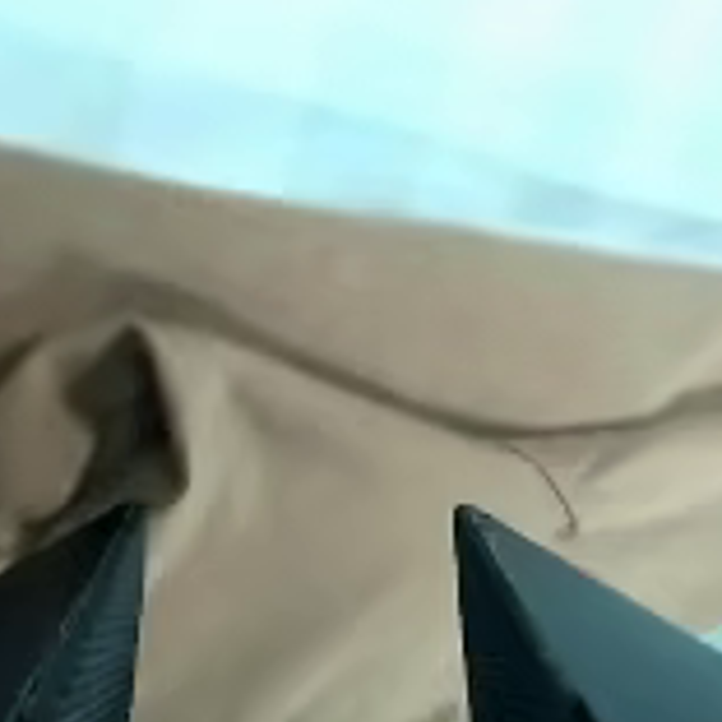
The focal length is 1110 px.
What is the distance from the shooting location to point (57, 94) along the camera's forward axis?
0.173 m

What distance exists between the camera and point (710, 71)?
1.035 ft

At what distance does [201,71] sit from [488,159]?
0.089 meters

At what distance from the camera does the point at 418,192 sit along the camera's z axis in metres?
0.247

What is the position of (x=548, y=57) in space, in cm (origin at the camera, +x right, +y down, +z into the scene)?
(4.3, -7.0, 26.0)

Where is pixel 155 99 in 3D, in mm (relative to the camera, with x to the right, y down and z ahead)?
(-35, -44, 187)

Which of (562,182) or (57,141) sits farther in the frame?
(562,182)

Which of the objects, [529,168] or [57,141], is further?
[529,168]

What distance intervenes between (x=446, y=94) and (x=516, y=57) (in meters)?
0.023

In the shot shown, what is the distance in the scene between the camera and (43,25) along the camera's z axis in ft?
0.547

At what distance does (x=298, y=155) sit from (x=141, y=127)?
3.8 centimetres

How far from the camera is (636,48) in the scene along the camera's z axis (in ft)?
0.934

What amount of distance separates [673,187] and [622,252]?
0.088 feet

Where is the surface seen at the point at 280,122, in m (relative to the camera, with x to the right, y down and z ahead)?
(-0.015, -0.045, 0.210)

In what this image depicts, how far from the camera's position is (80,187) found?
0.185 meters

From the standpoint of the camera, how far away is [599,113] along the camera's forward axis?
0.935ft

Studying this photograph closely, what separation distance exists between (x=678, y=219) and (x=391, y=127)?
0.141 meters

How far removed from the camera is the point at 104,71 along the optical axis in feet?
0.583

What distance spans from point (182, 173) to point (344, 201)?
0.044 metres

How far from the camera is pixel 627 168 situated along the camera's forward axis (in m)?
0.306
